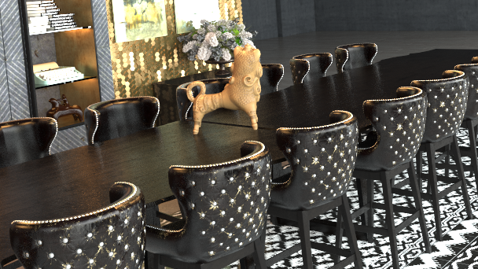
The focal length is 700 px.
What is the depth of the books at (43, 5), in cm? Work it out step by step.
Endpoints: (26, 5), (55, 3)
True size: about 27.2 cm
Size in pixels = sqrt((55 - 26)^2 + (5 - 3)^2) = 29 px
Depth = focal length * true size / size in pixels = 700 * 27.2 / 29 = 656.6 cm
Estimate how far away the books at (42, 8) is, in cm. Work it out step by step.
Endpoints: (26, 6), (58, 9)
True size: about 30.0 cm
Size in pixels = sqrt((58 - 26)^2 + (9 - 6)^2) = 32 px
Depth = focal length * true size / size in pixels = 700 * 30.0 / 32 = 656.2 cm
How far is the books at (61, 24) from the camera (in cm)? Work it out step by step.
Endpoints: (50, 24), (76, 24)
True size: about 25.3 cm
Size in pixels = 76 - 50 = 26 px
Depth = focal length * true size / size in pixels = 700 * 25.3 / 26 = 681.2 cm
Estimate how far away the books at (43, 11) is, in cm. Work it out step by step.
Endpoints: (27, 12), (59, 10)
True size: about 30.0 cm
Size in pixels = sqrt((59 - 27)^2 + (12 - 10)^2) = 32 px
Depth = focal length * true size / size in pixels = 700 * 30.0 / 32 = 656.2 cm
